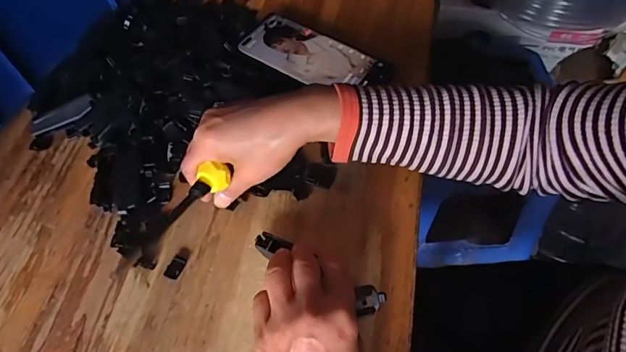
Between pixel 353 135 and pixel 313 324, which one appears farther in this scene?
pixel 353 135

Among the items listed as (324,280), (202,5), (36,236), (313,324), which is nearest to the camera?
(313,324)

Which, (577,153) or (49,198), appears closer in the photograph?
(577,153)

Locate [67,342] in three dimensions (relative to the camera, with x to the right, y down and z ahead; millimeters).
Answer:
(-189, 128, 332)

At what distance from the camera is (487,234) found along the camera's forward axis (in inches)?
40.94

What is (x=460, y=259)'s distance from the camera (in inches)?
37.65

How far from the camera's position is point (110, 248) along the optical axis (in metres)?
0.37

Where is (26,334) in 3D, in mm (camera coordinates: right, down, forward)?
(-223, 123, 335)

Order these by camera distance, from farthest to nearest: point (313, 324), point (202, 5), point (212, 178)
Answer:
1. point (202, 5)
2. point (212, 178)
3. point (313, 324)

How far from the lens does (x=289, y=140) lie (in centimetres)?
32.1

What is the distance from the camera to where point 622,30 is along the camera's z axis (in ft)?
2.80

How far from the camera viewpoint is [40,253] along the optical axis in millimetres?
370

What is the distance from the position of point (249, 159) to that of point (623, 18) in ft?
2.83

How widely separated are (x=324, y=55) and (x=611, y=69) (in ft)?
2.71

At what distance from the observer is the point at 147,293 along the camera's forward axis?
13.72 inches

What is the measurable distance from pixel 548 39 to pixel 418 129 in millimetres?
749

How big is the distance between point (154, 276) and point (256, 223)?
0.306 feet

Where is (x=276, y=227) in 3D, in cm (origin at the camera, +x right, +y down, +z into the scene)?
(-3.2, 4.5, 37.5)

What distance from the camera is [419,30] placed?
19.73 inches

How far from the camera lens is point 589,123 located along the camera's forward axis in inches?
11.58

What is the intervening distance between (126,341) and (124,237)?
0.09 metres

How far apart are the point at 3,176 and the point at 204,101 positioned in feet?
0.67

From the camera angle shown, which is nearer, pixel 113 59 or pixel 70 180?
pixel 70 180
